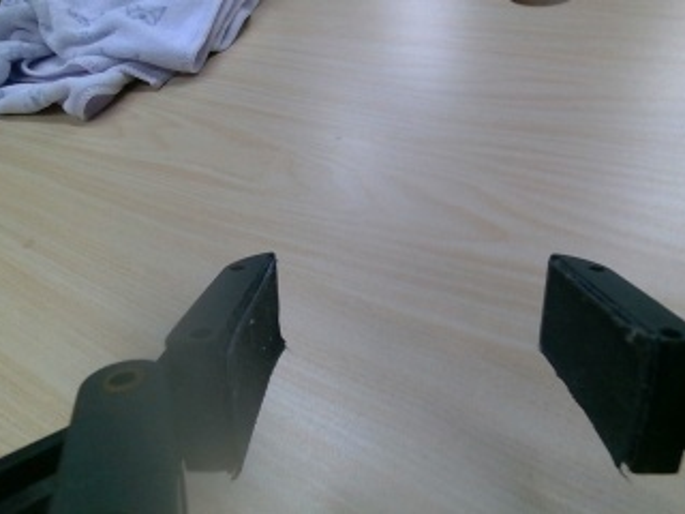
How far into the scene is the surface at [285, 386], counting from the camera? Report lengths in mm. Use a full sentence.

In camera coordinates, the surface at [285, 386] has a depth of 156 millimeters.

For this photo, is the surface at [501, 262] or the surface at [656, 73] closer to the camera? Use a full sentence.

The surface at [501, 262] and the surface at [656, 73] differ in depth, and the closer of them is the surface at [501, 262].

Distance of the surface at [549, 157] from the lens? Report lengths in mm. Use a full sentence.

The surface at [549, 157] has a depth from the camera of 215 millimeters.

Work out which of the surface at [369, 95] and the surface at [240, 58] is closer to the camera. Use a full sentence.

Checking the surface at [369, 95] against the surface at [240, 58], the one with less depth is the surface at [369, 95].

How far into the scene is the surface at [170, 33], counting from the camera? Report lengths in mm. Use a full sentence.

From where the picture was taken, the surface at [170, 33] is about 339 millimeters away.

